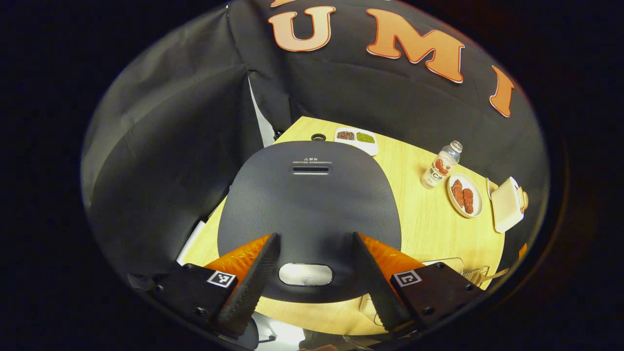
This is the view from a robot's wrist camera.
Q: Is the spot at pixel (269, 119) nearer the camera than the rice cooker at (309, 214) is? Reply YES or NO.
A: NO
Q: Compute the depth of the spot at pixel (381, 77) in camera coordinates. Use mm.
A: Looks like 407 millimetres.
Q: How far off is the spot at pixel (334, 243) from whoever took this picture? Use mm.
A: 152 millimetres or so.
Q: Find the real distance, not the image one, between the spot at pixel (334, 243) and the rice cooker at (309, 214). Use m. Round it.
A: ~0.05 metres
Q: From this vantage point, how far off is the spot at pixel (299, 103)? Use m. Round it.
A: I'd say 0.74 metres.
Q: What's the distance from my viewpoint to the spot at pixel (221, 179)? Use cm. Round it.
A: The spot at pixel (221, 179) sits about 91 centimetres away.
